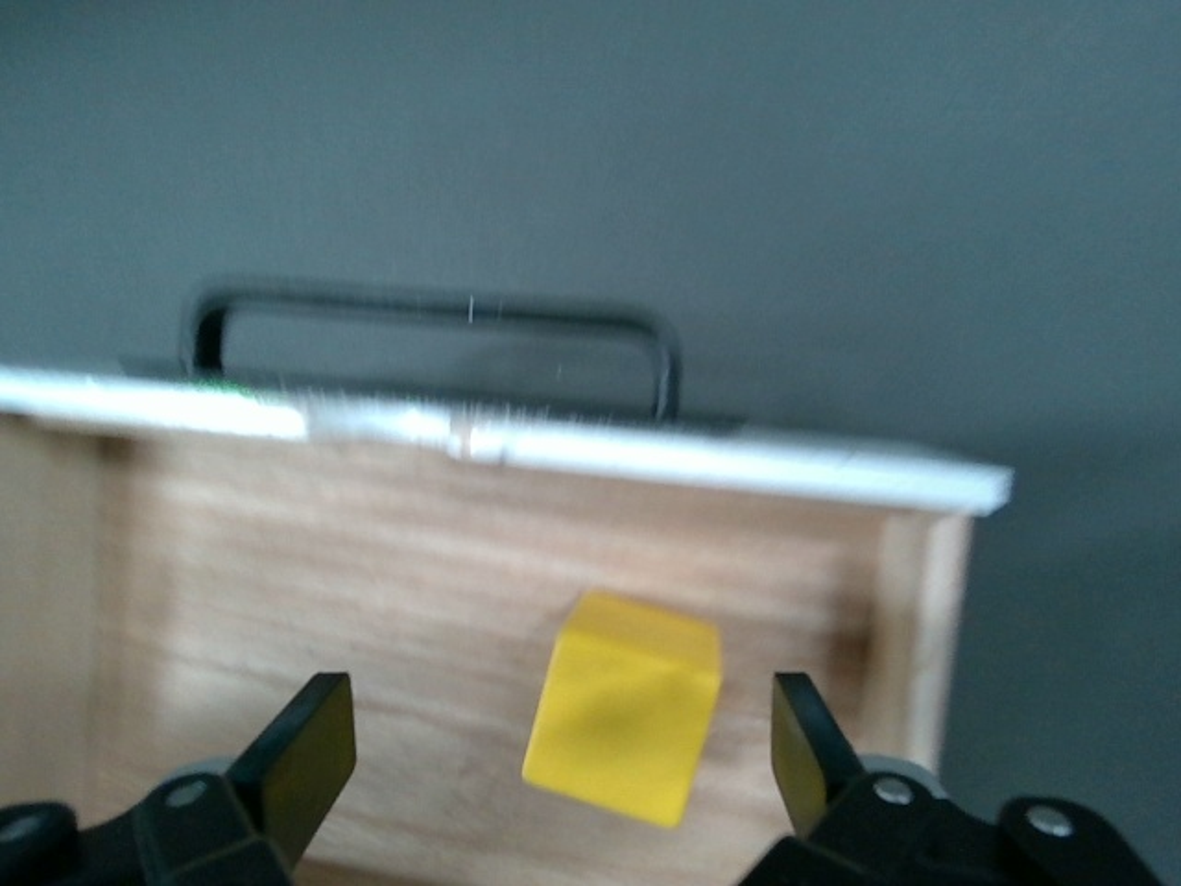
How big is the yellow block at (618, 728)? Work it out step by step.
Real span ≈ 6.7 cm
Endpoints: (596, 805), (656, 604)
Span in the image = sqrt((656 - 596)^2 + (805 - 604)^2) = 210 px
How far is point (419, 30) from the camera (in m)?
0.346
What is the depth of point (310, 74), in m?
0.357
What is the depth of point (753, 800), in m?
0.251
